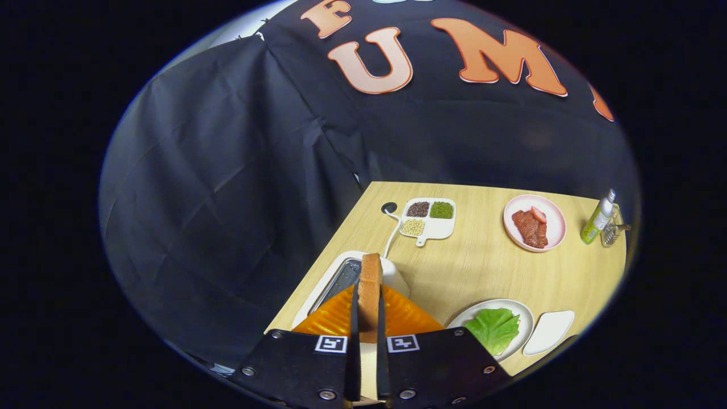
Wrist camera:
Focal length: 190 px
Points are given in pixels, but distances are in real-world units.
how far between the spot at column 251, row 259 and the spot at column 299, row 230
Use a full sentence.
Answer:
The distance from the spot at column 251, row 259 to the spot at column 299, row 230 is 31.8cm.
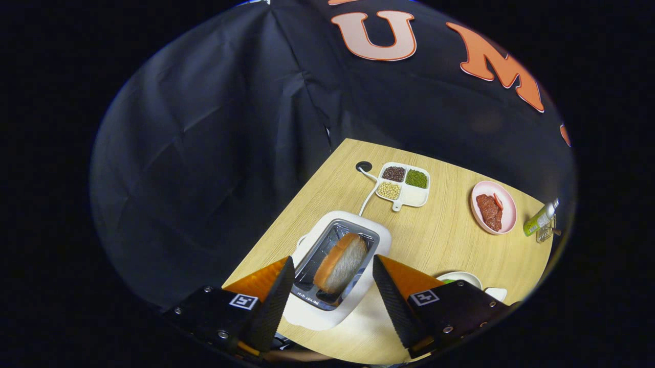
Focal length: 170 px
how far between the white toaster @ column 381, row 237 and the wooden table @ column 440, row 240
Use a full sentence.
Answer:
The distance from the white toaster @ column 381, row 237 to the wooden table @ column 440, row 240 is 24.6cm.
